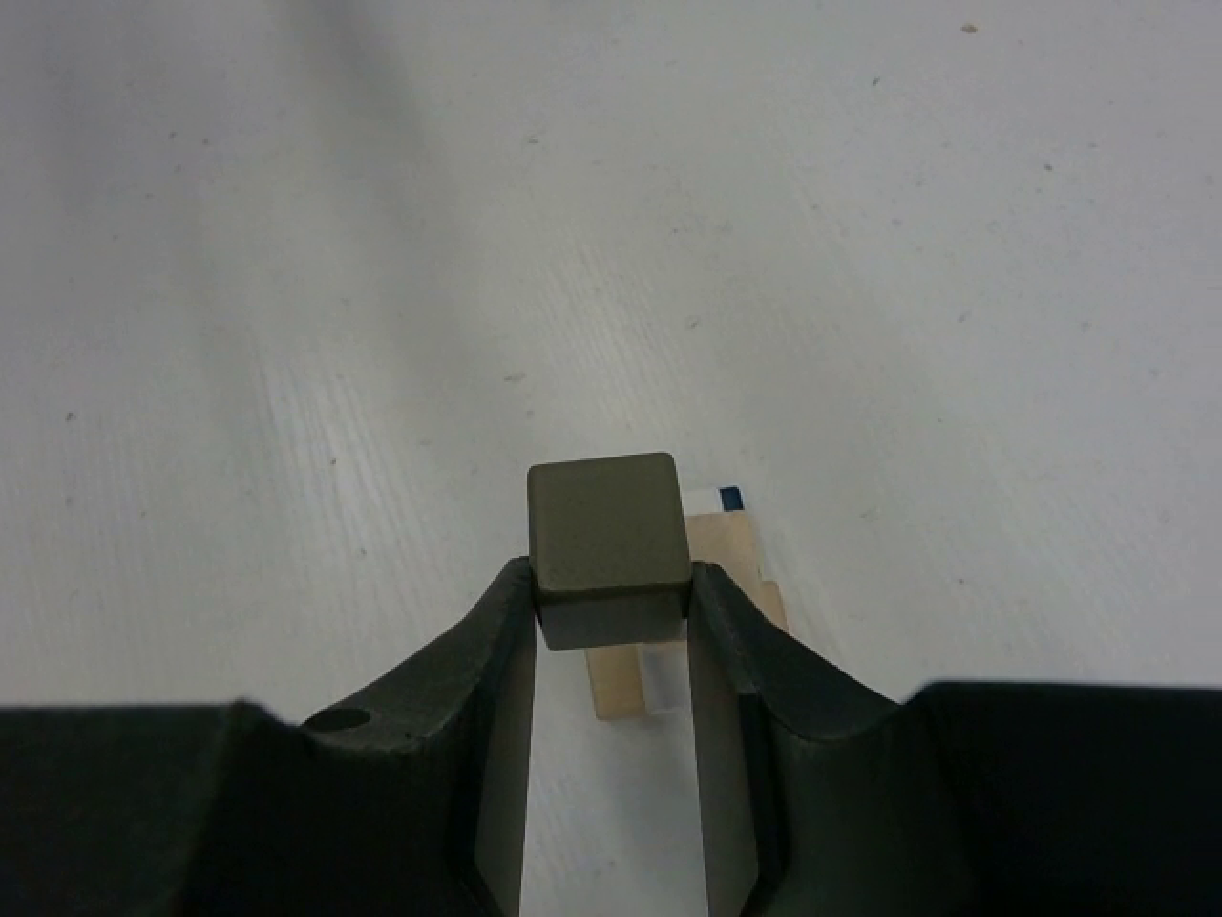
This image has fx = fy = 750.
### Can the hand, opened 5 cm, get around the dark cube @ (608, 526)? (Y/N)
Y

